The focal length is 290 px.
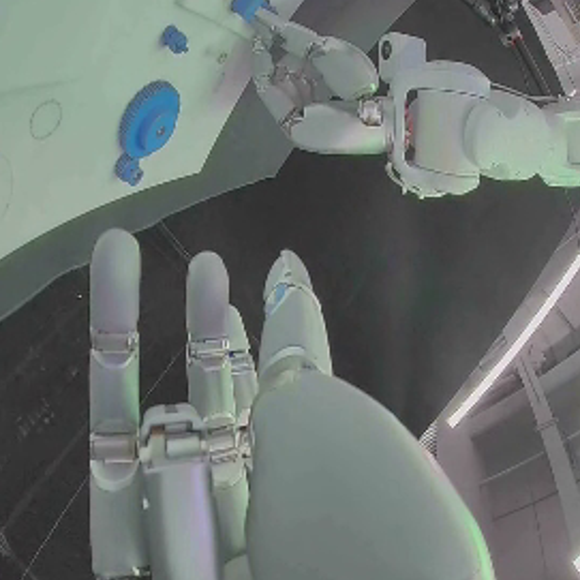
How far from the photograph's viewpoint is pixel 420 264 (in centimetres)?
115.2

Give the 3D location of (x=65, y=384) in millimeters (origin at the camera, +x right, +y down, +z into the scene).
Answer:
(-586, 160, 600)

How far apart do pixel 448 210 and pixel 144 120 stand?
117.9cm

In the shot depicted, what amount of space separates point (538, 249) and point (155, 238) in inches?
63.74

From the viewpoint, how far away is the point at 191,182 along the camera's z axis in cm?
43.1

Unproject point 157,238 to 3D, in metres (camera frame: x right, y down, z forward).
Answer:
(-0.427, -0.147, 0.892)

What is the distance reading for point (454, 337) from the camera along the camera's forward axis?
120.2 cm

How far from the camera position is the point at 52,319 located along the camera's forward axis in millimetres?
618

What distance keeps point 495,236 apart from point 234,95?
1.23 meters

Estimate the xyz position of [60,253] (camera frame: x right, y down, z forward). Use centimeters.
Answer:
(-22.8, -4.2, 24.2)

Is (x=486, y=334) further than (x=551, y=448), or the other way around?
(x=551, y=448)

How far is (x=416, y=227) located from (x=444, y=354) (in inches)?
19.70

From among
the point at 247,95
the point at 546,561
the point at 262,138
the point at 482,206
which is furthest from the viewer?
the point at 546,561

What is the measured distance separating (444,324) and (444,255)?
25.4cm

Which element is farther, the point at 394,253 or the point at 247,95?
the point at 394,253

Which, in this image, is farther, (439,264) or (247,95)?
(439,264)

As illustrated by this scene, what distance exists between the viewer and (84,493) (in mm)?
524

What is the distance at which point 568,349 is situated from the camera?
2077mm

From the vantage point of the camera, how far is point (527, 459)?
1930 mm

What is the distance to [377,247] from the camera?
115.4cm

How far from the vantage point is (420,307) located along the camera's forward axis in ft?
3.91

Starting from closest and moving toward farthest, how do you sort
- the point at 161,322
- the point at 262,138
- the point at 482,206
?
1. the point at 262,138
2. the point at 161,322
3. the point at 482,206

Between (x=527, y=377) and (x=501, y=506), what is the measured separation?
1049 mm
